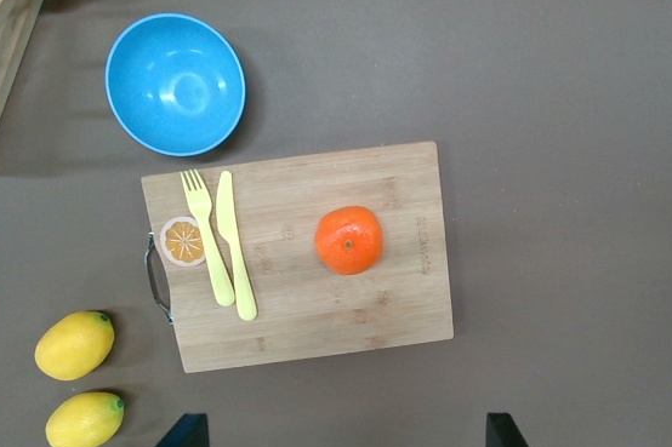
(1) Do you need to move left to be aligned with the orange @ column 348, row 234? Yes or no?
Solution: yes
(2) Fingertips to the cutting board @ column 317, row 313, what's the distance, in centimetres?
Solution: Around 39.6 centimetres to the cutting board @ column 317, row 313.
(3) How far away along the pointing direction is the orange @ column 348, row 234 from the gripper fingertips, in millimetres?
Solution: The orange @ column 348, row 234: 323 millimetres.
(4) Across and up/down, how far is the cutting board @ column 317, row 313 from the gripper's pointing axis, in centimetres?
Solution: It's 6.3 centimetres left and 5.1 centimetres down in the gripper's frame.
